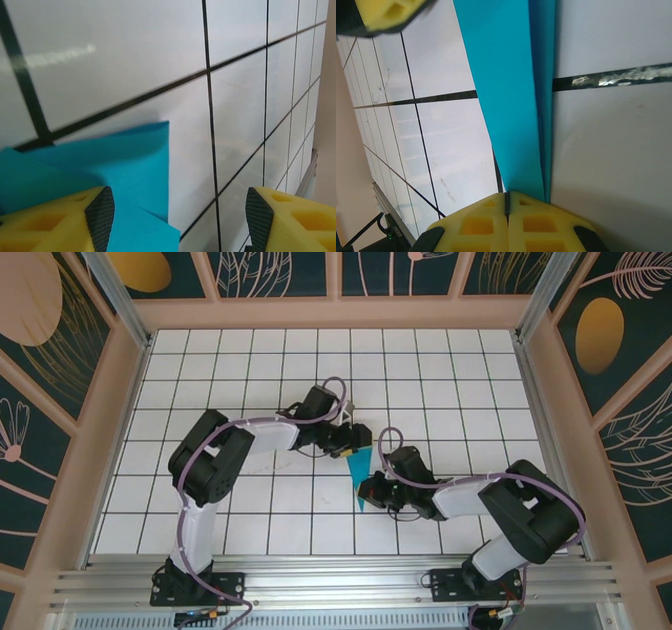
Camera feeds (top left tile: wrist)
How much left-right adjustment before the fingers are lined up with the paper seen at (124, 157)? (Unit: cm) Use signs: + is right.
-2.4
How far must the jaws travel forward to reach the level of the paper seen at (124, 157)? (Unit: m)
0.012
